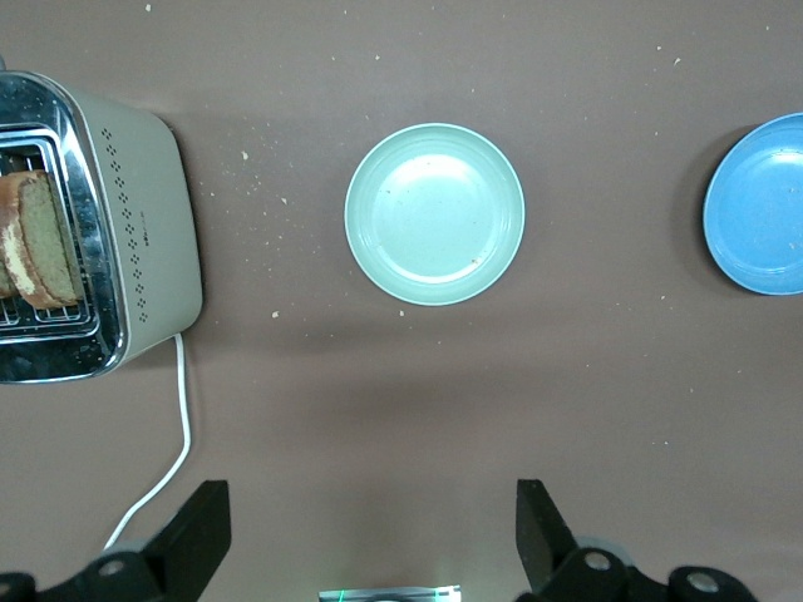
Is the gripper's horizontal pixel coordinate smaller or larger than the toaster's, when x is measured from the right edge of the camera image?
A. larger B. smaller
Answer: B
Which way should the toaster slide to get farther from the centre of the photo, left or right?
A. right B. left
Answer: B
